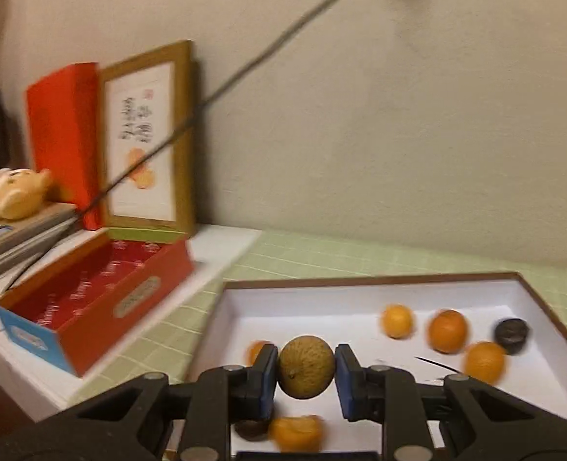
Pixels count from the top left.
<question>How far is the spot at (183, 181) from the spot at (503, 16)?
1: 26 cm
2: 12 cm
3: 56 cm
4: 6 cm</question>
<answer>3</answer>
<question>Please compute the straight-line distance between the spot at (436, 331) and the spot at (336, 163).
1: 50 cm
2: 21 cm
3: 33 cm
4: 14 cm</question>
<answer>3</answer>
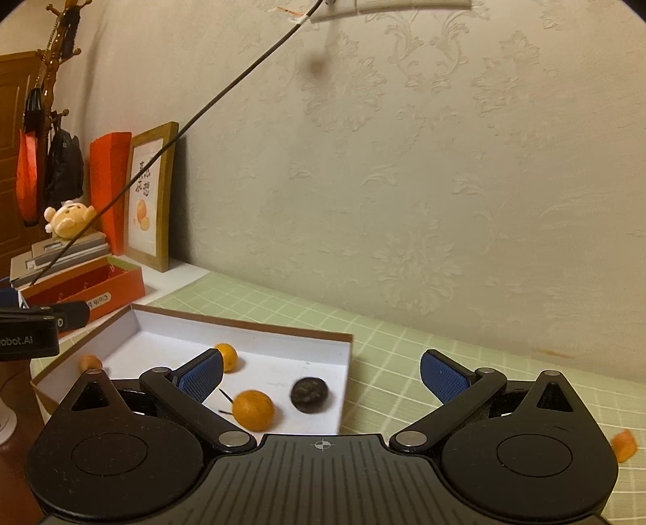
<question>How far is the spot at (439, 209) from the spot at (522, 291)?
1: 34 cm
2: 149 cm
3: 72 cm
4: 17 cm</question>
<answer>4</answer>
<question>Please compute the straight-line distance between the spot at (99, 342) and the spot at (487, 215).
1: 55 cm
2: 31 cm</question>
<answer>1</answer>
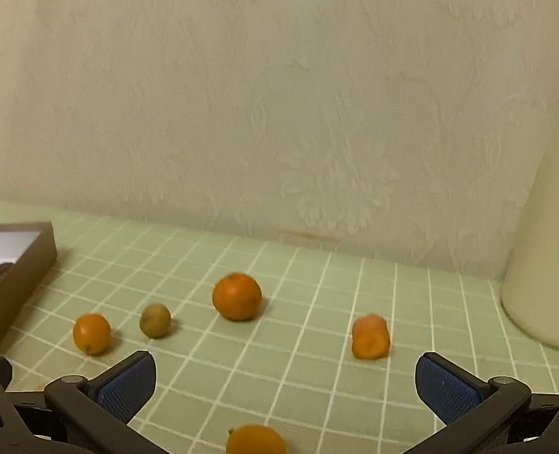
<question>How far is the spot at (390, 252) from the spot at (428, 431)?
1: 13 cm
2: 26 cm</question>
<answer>2</answer>
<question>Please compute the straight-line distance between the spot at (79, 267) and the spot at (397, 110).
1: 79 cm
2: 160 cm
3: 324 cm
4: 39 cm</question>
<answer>4</answer>
